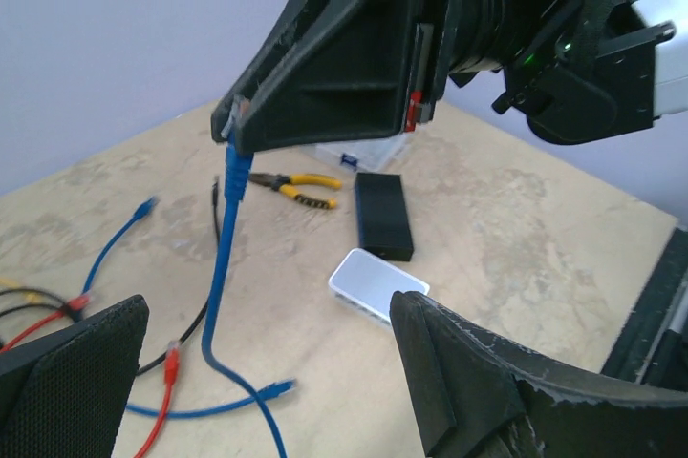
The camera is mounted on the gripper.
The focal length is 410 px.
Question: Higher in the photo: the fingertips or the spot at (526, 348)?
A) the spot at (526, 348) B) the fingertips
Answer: B)

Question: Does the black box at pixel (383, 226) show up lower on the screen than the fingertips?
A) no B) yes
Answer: A)

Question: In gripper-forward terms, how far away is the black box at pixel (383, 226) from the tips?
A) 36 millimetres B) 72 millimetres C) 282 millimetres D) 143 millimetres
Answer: C)

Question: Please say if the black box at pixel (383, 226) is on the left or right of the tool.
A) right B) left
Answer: A)

